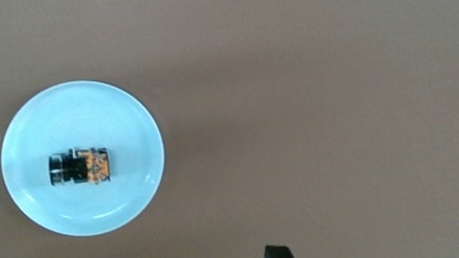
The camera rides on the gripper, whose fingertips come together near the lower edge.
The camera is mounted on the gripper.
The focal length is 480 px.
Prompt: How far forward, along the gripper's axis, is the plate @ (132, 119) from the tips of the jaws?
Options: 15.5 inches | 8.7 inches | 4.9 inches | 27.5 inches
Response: 15.5 inches

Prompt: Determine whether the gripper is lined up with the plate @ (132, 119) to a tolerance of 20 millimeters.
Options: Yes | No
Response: No

